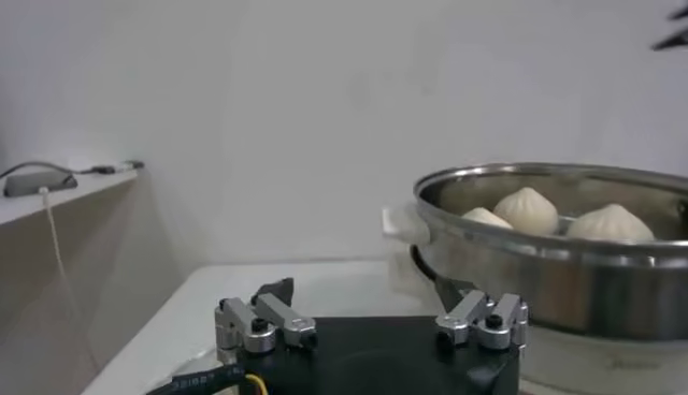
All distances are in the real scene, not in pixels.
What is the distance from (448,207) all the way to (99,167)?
59.5 cm

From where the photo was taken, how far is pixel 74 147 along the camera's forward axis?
2.253 ft

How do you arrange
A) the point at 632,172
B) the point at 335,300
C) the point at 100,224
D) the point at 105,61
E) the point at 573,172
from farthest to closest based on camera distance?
the point at 100,224, the point at 105,61, the point at 335,300, the point at 573,172, the point at 632,172

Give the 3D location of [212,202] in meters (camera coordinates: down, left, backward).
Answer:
(0.003, 0.271, -0.708)

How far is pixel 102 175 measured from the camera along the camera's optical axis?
1.989 feet

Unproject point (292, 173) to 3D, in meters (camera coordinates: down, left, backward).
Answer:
(-0.053, 0.106, -0.687)

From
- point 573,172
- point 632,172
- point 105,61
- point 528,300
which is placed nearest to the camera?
point 528,300

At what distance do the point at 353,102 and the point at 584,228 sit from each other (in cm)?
42.0

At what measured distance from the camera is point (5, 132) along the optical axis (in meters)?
0.682

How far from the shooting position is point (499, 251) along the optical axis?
0.271 meters

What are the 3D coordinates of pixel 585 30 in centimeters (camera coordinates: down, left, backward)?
(-29.0, -40.6, -59.5)

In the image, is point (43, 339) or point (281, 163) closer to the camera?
point (281, 163)

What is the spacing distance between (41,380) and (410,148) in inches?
39.76

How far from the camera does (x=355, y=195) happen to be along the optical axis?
69.5cm

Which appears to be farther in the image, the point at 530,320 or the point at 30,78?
the point at 30,78

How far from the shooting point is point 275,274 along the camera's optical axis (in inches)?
26.98

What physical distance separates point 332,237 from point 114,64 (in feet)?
1.708

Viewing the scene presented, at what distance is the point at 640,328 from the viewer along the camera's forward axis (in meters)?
0.242

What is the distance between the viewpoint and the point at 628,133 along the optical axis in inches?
25.23

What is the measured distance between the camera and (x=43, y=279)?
759mm

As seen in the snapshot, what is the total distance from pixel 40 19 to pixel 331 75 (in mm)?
529

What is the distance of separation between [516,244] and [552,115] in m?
0.487

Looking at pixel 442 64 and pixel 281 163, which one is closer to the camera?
pixel 442 64
